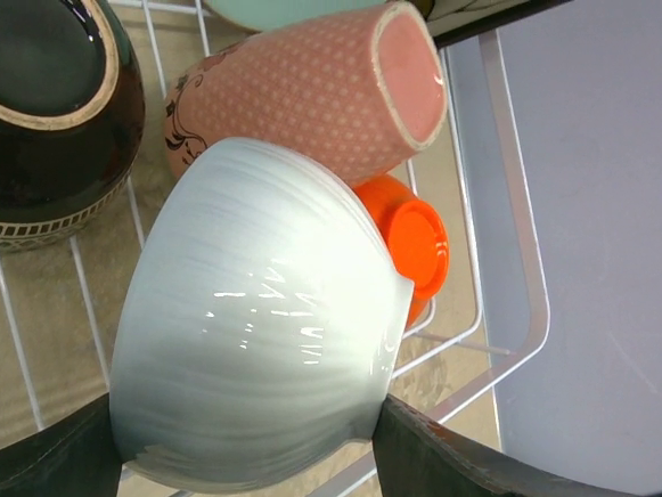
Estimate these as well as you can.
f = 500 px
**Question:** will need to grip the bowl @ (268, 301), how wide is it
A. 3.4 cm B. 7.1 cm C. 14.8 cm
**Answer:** B

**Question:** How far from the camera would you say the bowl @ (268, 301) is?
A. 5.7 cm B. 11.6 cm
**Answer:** B

